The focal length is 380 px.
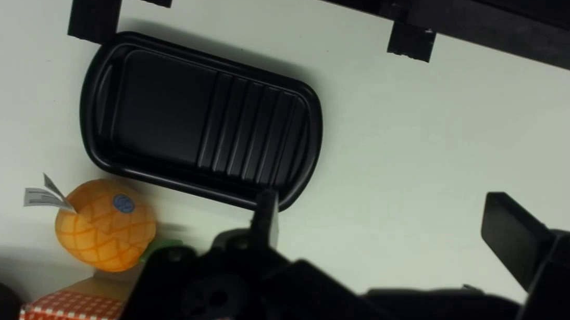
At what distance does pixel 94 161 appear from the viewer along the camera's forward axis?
0.430m

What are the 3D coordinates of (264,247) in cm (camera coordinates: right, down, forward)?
(-0.6, 2.6, 11.5)

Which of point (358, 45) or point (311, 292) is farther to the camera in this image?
point (358, 45)

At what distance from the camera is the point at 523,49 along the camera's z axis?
0.998 metres

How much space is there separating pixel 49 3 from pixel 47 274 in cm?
31.7

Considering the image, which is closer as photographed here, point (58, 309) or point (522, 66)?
point (58, 309)

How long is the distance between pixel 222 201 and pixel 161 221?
0.293 feet

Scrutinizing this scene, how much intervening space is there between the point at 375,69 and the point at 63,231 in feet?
1.194

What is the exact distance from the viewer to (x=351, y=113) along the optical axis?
436mm

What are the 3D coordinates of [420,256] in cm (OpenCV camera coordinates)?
(16.7, 11.9, 46.6)

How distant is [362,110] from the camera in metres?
0.435

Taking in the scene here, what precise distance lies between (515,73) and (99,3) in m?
0.466

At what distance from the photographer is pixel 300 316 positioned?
8.4 cm

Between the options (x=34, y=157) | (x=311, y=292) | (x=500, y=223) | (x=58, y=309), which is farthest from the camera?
(x=34, y=157)

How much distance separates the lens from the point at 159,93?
0.435 m

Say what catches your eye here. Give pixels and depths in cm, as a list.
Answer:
- toy pineapple [106,225]: 39.3 cm

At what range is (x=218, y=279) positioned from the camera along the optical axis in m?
0.114

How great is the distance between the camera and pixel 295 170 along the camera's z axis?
42.9cm
